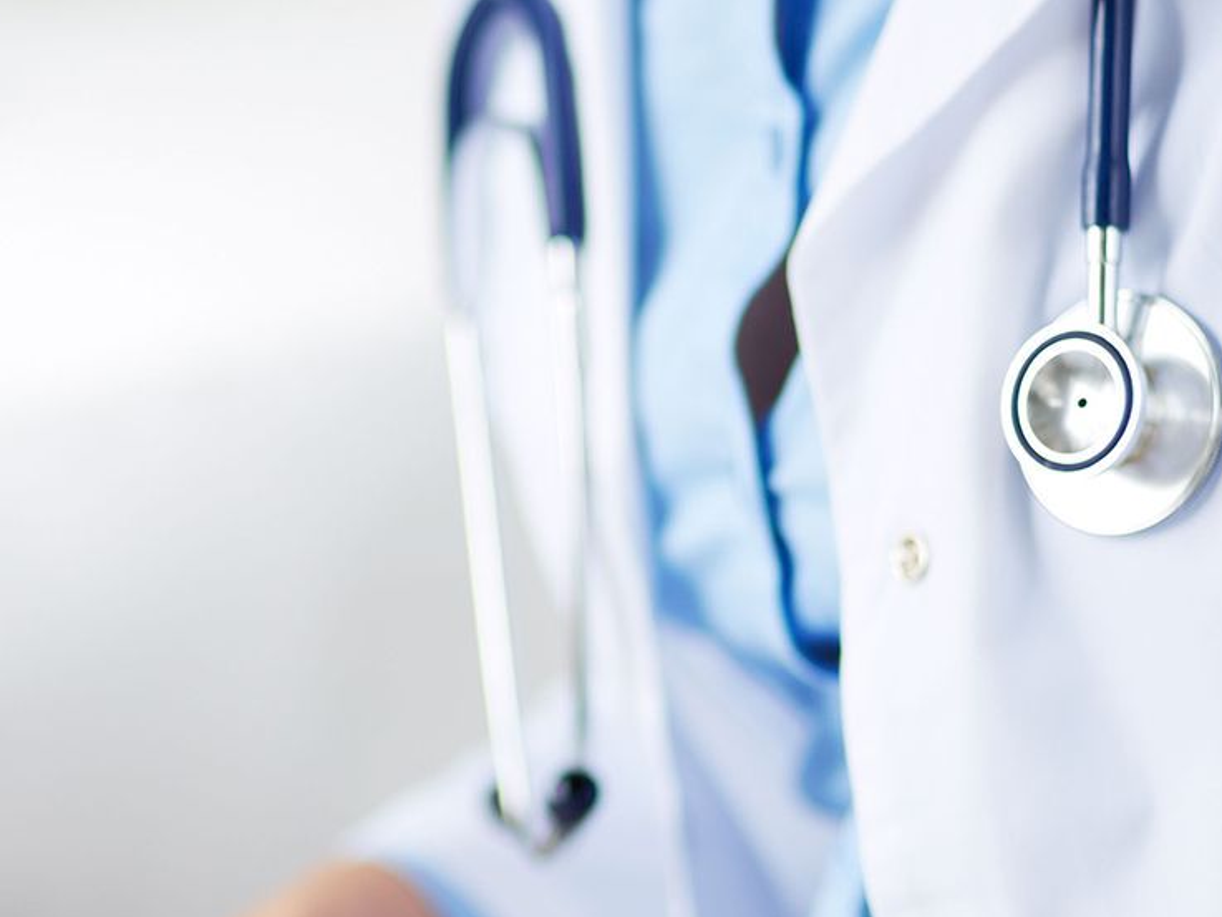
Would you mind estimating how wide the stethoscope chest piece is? 5.3 cm
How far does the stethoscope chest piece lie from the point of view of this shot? 99.4 cm
